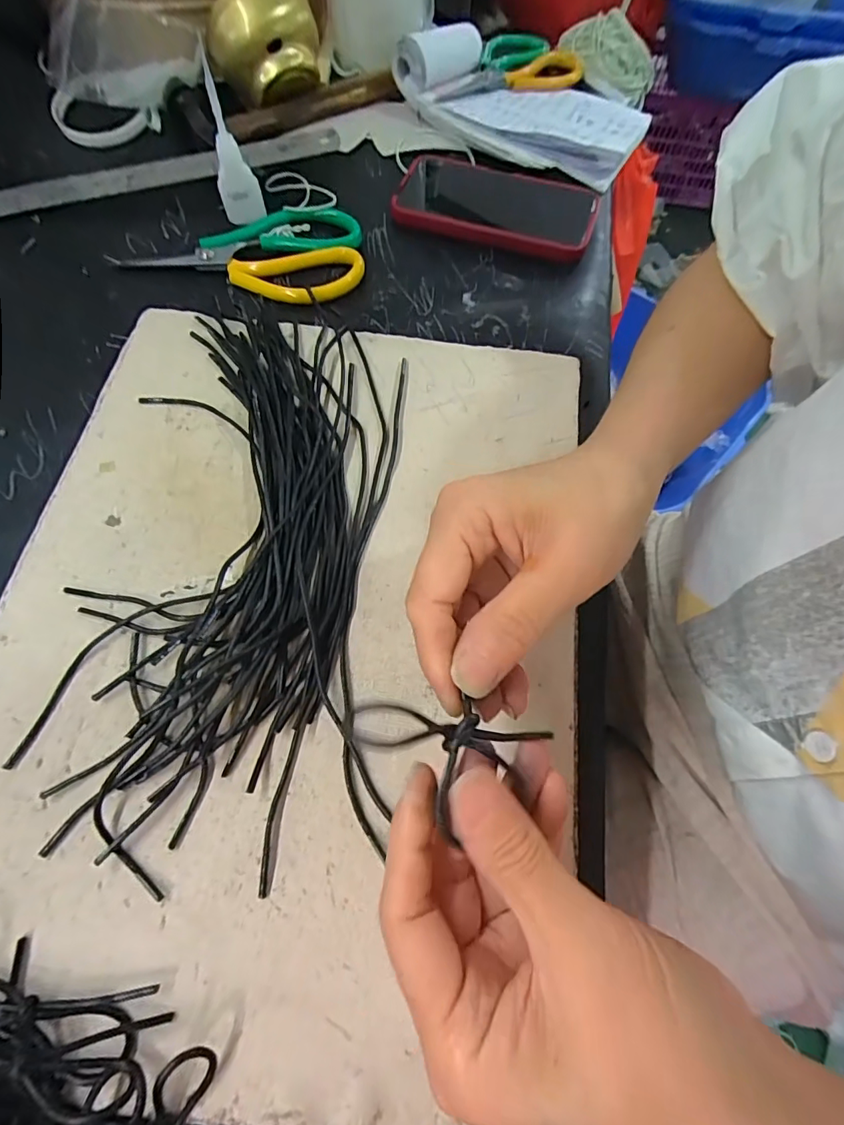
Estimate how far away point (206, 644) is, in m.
0.258
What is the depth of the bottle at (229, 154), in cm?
36.3
